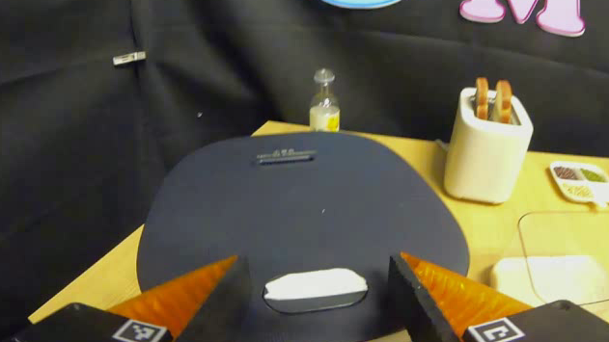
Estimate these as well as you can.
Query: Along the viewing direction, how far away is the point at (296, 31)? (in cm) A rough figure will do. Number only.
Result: 66
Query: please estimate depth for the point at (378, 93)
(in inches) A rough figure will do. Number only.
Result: 27
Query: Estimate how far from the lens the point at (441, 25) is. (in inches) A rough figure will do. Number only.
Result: 22
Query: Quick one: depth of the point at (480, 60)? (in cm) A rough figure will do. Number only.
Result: 58
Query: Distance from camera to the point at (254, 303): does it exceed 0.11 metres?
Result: Yes
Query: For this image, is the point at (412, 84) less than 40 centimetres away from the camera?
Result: No
